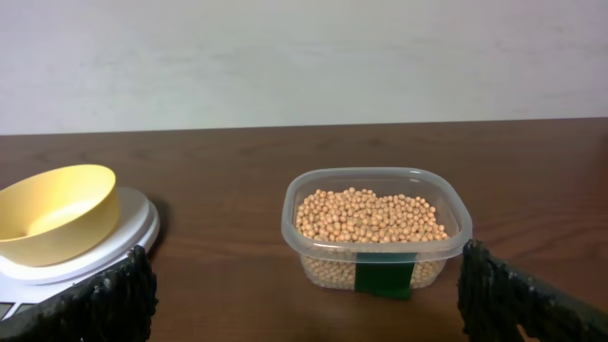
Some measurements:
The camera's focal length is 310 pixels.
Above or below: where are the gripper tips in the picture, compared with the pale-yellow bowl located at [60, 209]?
below

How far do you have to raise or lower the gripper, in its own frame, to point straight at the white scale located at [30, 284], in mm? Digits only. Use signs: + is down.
136

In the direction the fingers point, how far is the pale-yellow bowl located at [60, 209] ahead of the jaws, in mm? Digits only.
212

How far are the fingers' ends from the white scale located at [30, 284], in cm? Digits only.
30.8

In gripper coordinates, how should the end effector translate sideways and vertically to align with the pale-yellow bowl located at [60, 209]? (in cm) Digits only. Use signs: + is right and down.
(-26.5, 10.8)

